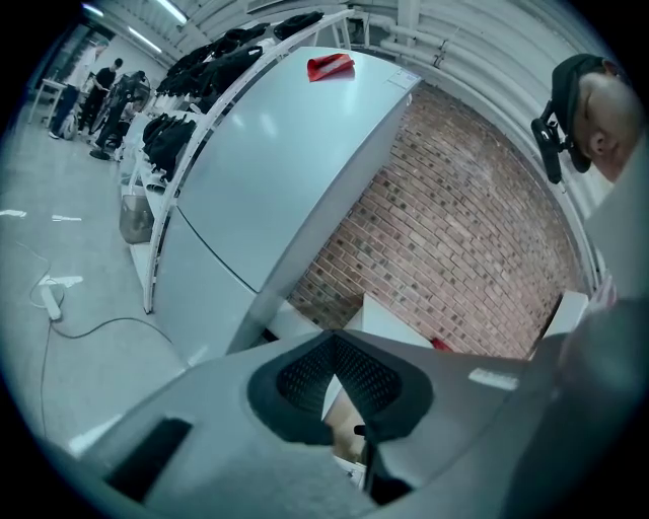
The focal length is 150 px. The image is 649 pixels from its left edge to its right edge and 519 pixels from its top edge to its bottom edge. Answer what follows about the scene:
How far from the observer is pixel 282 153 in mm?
342

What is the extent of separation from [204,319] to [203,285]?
0.439 feet

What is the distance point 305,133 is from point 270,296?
0.535m

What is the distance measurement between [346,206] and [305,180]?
1.345 feet

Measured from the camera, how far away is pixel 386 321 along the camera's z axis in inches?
27.95

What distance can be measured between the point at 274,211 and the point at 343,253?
639 millimetres

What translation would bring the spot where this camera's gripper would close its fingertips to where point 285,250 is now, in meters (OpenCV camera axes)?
(-0.119, -0.071, 0.263)

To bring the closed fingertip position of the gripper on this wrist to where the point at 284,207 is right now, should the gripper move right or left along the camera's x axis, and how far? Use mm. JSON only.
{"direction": "left", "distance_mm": 119}

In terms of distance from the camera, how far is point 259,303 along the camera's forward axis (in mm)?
455

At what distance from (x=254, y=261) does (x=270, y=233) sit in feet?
0.284

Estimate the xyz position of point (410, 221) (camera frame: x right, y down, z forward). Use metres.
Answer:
(0.490, -0.224, 0.860)

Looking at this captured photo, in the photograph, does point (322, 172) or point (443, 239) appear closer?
point (322, 172)

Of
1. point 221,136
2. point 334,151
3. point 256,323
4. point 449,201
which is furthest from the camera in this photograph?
point 449,201

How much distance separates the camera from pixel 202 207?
0.397 m

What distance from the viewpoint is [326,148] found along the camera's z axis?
32.7 centimetres

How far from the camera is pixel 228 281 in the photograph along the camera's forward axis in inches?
15.56

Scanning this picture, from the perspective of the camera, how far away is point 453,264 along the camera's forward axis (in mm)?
813

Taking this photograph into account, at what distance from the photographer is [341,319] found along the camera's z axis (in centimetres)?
97.3

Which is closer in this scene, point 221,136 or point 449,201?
point 221,136

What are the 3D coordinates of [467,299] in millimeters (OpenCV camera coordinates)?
(921, 278, 797)

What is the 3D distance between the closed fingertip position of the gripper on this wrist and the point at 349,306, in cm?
89.6

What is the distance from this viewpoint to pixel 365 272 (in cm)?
92.9

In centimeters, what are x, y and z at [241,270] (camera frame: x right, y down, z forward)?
(-24.2, 3.4, 38.5)

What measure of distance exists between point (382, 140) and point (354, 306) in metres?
0.889

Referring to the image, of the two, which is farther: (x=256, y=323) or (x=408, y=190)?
(x=408, y=190)

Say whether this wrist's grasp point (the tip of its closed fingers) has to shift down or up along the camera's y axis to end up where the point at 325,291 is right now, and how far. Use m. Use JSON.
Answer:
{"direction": "down", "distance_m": 0.166}

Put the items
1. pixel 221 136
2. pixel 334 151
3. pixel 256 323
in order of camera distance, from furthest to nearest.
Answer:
1. pixel 256 323
2. pixel 221 136
3. pixel 334 151
